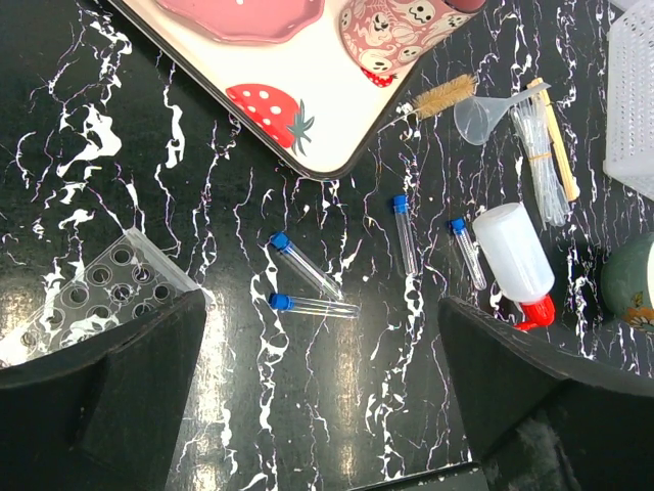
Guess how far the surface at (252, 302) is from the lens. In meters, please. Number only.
0.337
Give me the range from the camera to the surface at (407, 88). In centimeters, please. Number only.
43.1
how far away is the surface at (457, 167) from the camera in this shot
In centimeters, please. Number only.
46.8
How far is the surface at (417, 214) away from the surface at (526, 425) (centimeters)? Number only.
36.0
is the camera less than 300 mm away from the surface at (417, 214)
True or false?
false
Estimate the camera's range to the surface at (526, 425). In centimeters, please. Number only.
8.5
